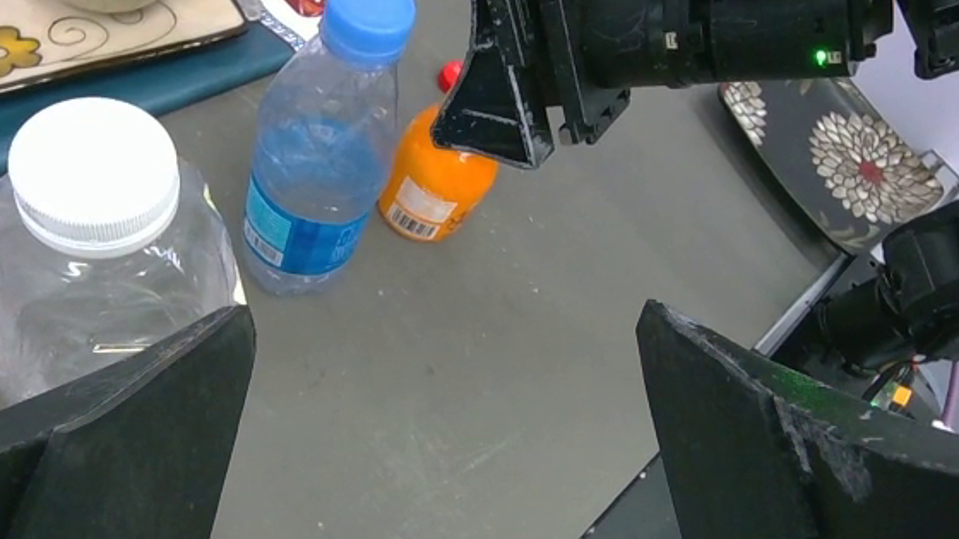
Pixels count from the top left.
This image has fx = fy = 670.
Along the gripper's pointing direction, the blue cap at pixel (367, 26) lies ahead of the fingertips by 0.124 metres.
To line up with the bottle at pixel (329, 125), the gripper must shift left.
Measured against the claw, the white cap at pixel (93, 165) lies left.
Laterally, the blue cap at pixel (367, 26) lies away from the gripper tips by 0.027 metres to the left.
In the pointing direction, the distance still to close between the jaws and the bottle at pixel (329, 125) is 0.127 metres.
